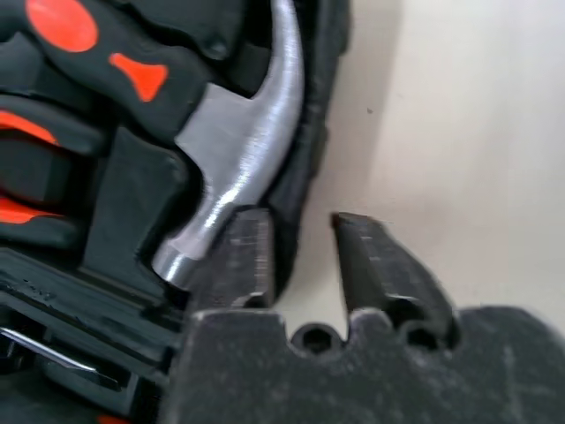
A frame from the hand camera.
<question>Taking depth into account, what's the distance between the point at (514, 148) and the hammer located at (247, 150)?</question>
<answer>9.6cm</answer>
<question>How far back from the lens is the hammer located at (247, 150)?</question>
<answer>10.8cm</answer>
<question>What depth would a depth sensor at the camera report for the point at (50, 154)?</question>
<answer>13.1cm</answer>
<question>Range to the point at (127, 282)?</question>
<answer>11.5cm</answer>
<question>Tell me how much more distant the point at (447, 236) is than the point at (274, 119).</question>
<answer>2.1cm</answer>
